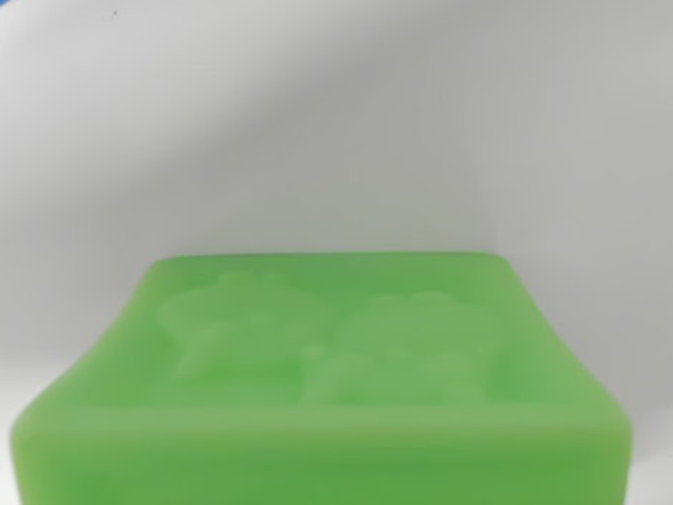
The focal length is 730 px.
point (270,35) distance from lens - 0.103 m
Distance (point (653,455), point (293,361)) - 0.075 m
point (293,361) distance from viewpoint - 0.076 m
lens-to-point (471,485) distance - 0.067 m
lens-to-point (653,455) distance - 0.120 m
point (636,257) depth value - 0.111 m
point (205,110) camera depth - 0.106 m
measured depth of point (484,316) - 0.084 m
